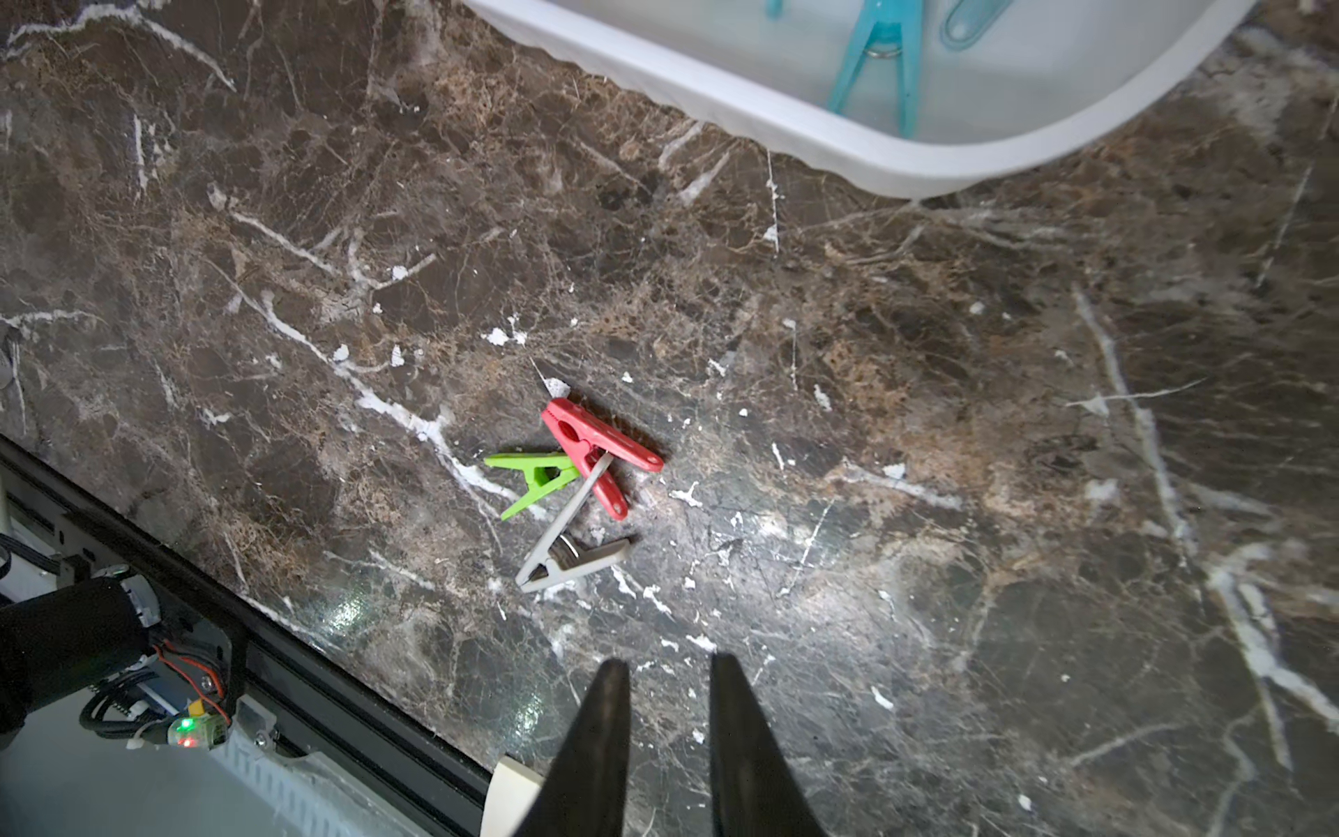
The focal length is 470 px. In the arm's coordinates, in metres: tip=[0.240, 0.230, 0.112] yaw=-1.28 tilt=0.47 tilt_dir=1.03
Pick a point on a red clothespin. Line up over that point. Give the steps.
Red clothespin: at (583, 434)
Where the gripper would land: (752, 518)
Offset right in the image ≈ -0.070 m
Offset up in the image ≈ 0.030 m
Image right, in the arm's axes = (cos(yaw), sin(yaw)) = (cos(-1.28), sin(-1.28)) = (0.287, -0.958)
Image up, in the arm's axes = (-sin(yaw), cos(yaw)) = (0.958, 0.287)
Move = offset right × image right + offset up × image up = -0.070 × (0.287, -0.958) + 0.030 × (0.958, 0.287) = (0.009, 0.076) m
Target = tip + move = (0.240, 0.230) + (0.009, 0.076) = (0.249, 0.306) m
Length of the move = √(0.009² + 0.076²) = 0.077 m
Lined up before moving (within 0.02 m)? 0.077 ≥ 0.02, so no
